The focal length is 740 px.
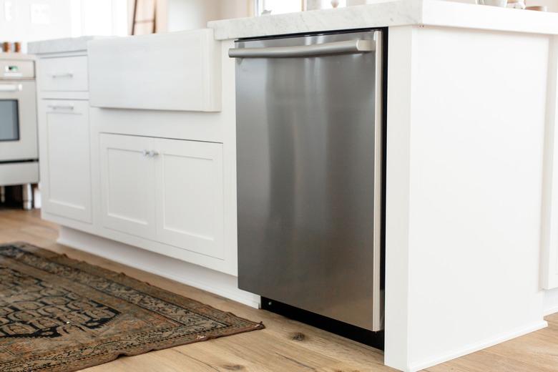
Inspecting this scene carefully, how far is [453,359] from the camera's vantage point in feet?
6.66

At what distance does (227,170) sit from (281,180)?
12.9 inches

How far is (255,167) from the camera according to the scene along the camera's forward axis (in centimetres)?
232

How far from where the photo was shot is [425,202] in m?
1.91

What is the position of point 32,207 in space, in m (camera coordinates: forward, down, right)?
(4.81, 0.14, -1.61)

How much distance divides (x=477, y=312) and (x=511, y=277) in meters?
0.18

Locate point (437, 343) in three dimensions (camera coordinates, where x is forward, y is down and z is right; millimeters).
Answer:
(1997, 428, 430)

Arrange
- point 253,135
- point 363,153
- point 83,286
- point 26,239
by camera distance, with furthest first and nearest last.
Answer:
point 26,239 > point 83,286 > point 253,135 > point 363,153

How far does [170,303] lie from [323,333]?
599 mm

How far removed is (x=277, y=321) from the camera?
7.75 feet

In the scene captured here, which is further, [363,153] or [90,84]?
[90,84]

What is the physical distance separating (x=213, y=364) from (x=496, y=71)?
113 centimetres

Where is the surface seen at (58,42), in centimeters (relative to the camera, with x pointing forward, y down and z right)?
(337, -66, -101)

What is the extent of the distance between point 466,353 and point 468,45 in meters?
0.85

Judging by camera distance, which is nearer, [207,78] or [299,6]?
[207,78]

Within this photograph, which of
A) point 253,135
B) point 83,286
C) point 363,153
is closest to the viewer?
point 363,153

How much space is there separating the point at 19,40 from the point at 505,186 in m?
4.02

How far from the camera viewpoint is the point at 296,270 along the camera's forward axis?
2203 mm

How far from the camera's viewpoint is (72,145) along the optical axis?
11.1ft

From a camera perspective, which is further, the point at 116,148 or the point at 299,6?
the point at 299,6

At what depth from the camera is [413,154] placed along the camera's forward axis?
1.87 m

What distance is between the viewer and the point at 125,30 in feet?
18.9

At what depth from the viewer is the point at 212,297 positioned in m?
2.66
